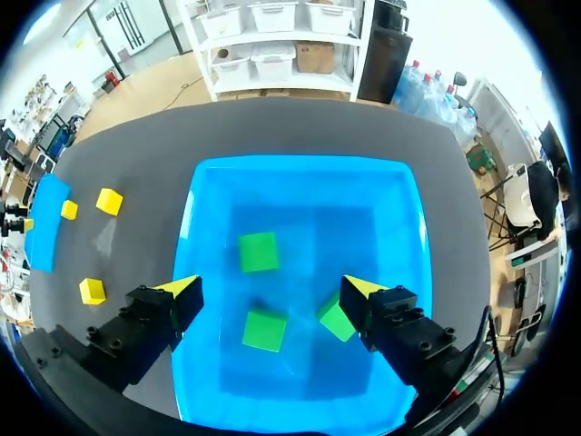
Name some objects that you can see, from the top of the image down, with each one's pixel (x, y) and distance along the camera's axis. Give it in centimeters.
- cardboard box: [318, 57]; 101.9 cm
- white storage bin: [273, 61]; 97.2 cm
- white storage bin: [231, 64]; 98.6 cm
- plastic water bottle: [409, 74]; 84.4 cm
- white shelf: [338, 81]; 112.0 cm
- plastic water bottle: [416, 92]; 86.3 cm
- blue plastic tray: [331, 218]; 18.2 cm
- green cube: [258, 252]; 14.8 cm
- green cube: [330, 314]; 12.4 cm
- green cube: [264, 330]; 12.6 cm

